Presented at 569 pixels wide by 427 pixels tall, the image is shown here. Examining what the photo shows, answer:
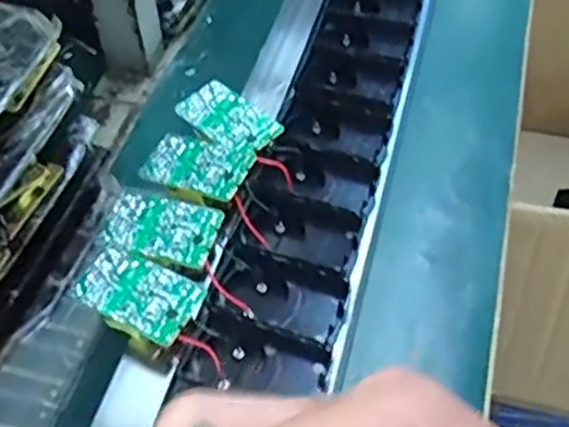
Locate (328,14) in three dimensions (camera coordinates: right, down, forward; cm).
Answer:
(3.3, -15.0, 54.8)

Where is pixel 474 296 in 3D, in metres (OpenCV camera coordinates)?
(0.126, 0.055, 0.479)

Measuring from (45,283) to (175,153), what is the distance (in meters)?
0.123

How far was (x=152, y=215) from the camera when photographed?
1.340 ft

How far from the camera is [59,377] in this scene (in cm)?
43.3

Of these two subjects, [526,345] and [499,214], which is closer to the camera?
[499,214]

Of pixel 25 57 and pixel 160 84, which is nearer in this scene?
pixel 25 57

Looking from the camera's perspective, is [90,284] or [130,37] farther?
[130,37]

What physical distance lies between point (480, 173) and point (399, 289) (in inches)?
5.43

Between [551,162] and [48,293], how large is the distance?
698 millimetres

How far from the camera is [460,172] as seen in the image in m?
0.548

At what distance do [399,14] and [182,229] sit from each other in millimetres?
261

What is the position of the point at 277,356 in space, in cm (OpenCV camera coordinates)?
(-0.3, 7.5, 38.2)

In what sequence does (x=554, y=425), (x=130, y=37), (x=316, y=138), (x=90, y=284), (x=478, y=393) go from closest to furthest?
(x=90, y=284) → (x=478, y=393) → (x=316, y=138) → (x=130, y=37) → (x=554, y=425)

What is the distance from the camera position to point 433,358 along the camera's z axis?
0.448 meters

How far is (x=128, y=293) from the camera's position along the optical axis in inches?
14.73

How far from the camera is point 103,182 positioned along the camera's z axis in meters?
0.524

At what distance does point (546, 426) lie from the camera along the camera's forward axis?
79.4cm

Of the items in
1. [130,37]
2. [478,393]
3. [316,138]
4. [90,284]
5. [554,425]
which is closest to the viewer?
[90,284]

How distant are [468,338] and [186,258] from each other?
0.191m

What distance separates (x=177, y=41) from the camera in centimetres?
64.0

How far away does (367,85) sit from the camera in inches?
19.95

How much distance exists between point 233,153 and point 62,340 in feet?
0.512
